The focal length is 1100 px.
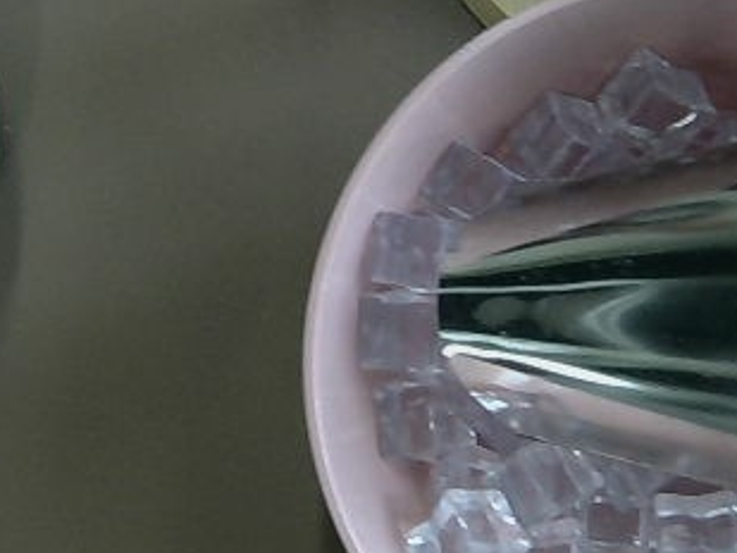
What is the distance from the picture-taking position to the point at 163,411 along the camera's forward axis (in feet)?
1.236

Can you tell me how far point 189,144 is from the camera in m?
0.387

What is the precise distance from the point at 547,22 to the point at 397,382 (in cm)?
10.7

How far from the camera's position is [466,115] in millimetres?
304

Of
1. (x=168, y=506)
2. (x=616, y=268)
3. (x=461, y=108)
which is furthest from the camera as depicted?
(x=168, y=506)

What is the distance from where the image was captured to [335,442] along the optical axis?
0.279 meters

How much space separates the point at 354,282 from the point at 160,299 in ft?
0.361

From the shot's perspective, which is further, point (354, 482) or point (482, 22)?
point (482, 22)

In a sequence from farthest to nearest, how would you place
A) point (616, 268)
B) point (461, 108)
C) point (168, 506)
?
1. point (168, 506)
2. point (461, 108)
3. point (616, 268)

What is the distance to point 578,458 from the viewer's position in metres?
0.300

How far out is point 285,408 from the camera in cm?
37.2

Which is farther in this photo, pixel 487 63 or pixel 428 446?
pixel 428 446

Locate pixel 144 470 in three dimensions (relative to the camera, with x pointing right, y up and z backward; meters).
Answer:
(-0.076, -0.066, -0.375)

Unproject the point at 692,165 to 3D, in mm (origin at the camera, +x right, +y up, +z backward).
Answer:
(84, 29, -282)

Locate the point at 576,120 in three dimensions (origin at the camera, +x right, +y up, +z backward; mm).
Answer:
(60, 45, -316)

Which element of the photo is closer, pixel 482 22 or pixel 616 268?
pixel 616 268

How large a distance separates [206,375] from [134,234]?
55 millimetres

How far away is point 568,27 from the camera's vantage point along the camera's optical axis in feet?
0.950

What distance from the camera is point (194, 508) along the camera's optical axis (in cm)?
37.2

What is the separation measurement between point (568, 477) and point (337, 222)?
0.097m

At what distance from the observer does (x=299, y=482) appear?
1.211 ft

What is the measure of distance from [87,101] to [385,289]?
152 mm

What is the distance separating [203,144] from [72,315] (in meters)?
0.074
